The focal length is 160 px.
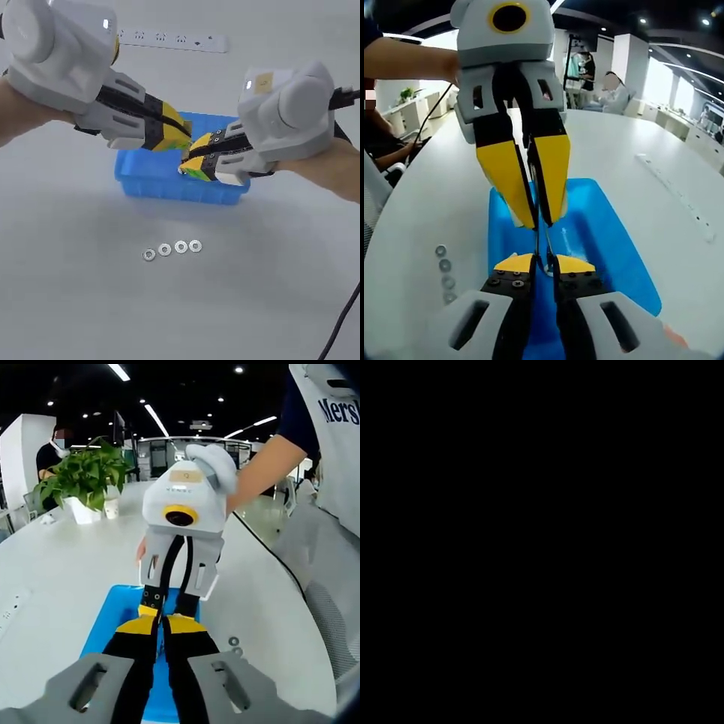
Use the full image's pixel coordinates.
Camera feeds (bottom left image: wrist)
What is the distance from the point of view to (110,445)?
19.08 inches

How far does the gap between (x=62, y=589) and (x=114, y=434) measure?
1495 millimetres

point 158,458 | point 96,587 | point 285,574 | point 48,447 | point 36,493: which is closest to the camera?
point 96,587

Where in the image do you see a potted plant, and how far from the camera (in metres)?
[85,475], 0.421 metres

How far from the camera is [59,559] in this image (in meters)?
0.335

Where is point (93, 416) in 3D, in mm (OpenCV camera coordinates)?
(-2031, -3286, 2545)

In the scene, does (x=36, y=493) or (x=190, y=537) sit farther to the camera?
(x=36, y=493)

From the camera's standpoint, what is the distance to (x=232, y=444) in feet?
15.589

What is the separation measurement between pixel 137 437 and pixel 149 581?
6.121 meters

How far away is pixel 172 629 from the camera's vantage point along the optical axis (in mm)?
89

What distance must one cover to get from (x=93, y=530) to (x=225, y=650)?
533mm

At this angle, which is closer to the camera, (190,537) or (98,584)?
(190,537)

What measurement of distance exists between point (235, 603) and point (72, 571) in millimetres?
349

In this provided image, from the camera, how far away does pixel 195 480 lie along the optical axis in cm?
11.3

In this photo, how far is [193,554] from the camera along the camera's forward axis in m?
0.162

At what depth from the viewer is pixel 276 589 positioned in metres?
0.262

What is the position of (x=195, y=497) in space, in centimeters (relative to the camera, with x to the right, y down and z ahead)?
(1.2, -3.4, 11.3)

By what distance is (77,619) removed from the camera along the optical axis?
0.641ft
